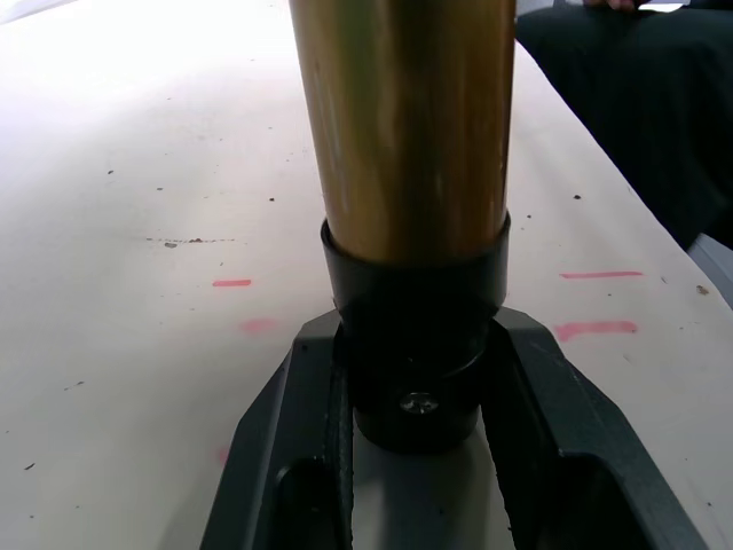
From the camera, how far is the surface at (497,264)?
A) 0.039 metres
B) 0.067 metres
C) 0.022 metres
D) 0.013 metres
B) 0.067 metres
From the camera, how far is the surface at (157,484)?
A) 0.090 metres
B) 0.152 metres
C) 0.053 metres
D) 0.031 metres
A) 0.090 metres
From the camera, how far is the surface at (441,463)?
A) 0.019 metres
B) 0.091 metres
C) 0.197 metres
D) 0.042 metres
B) 0.091 metres
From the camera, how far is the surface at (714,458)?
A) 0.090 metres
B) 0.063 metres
A) 0.090 metres
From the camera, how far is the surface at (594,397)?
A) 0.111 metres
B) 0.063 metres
B) 0.063 metres
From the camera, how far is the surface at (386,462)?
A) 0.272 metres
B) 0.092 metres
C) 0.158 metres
B) 0.092 metres
